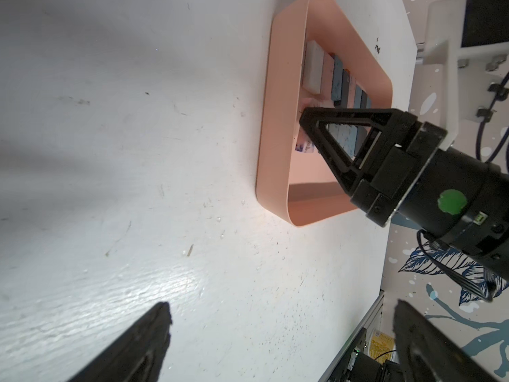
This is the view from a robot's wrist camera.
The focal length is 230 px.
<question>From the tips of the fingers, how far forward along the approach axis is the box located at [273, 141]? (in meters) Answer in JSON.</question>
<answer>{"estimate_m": 0.127}</answer>
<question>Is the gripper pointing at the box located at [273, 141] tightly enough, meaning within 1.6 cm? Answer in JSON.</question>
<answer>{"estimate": false}</answer>
